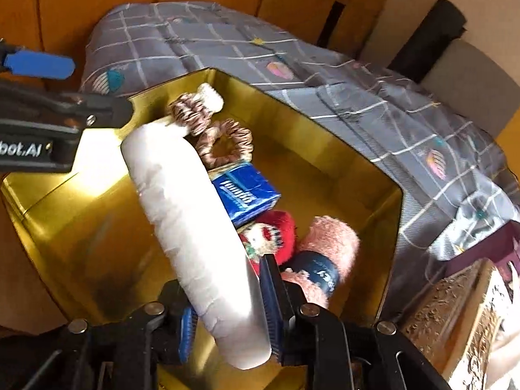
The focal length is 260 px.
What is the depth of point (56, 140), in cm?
7.1
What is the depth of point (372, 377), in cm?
5.0
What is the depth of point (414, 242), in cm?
25.5
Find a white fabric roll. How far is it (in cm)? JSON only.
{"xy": [196, 233], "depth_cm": 8.8}
